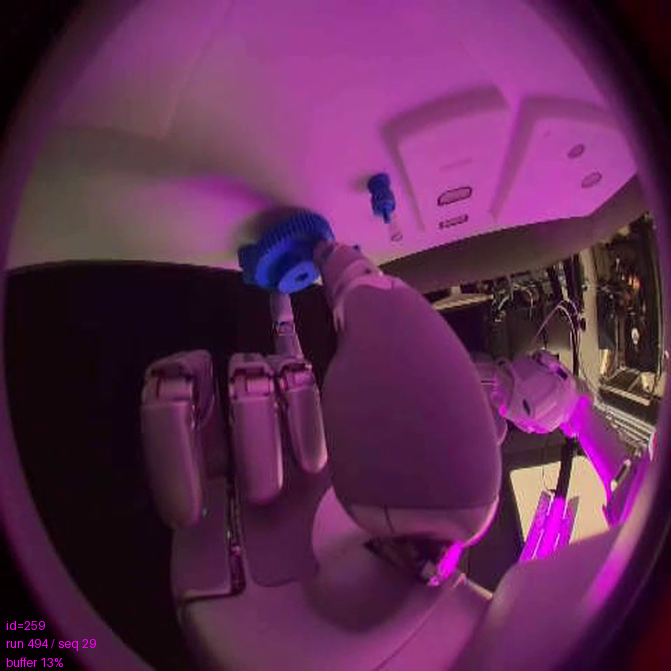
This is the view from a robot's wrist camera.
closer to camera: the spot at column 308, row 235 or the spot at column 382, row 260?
the spot at column 308, row 235
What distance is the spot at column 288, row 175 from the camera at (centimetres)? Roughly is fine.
8 cm
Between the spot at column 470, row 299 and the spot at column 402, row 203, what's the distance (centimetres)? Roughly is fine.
150 cm
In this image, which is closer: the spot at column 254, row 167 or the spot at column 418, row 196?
the spot at column 254, row 167
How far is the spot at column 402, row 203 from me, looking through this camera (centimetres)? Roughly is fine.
11 cm
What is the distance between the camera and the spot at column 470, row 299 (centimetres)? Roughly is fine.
120 cm
